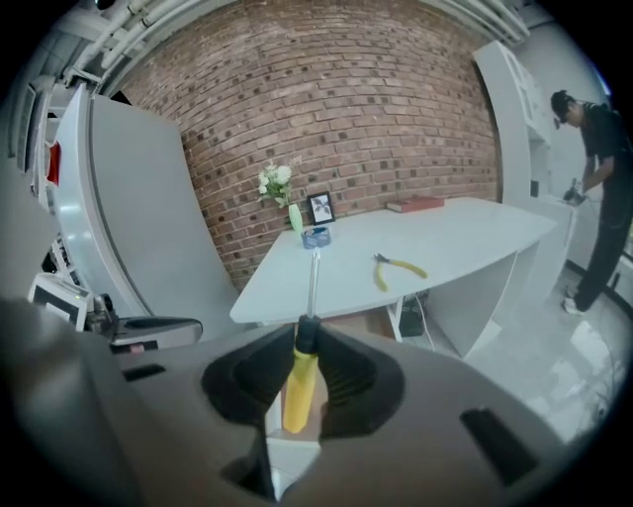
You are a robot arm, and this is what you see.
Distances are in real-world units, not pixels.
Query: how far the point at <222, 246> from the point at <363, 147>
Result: 93.6 cm
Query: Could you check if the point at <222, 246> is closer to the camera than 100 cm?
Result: Yes
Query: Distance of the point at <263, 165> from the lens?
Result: 65.1 cm
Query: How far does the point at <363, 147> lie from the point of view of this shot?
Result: 62.8 cm
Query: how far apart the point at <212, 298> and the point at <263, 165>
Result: 68.9 cm
